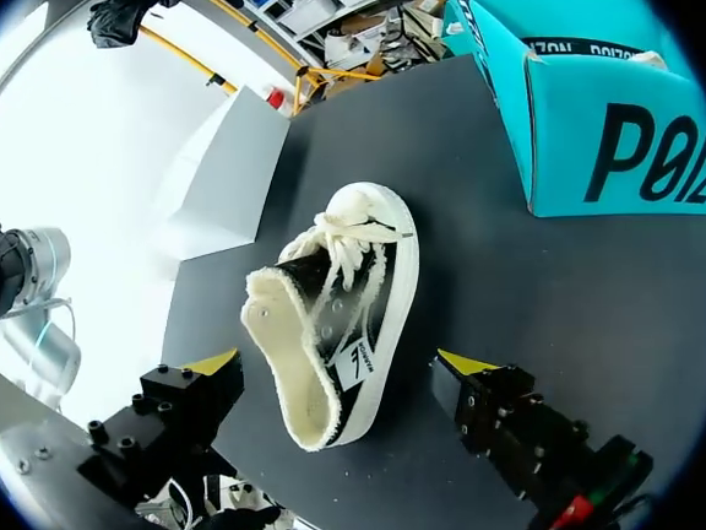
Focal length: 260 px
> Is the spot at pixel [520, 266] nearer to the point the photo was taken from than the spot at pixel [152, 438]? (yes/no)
No.
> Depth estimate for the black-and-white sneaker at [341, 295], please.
6.9 inches.
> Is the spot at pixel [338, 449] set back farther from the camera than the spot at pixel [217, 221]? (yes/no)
No.
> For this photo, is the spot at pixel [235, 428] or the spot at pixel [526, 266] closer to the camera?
The spot at pixel [526, 266].
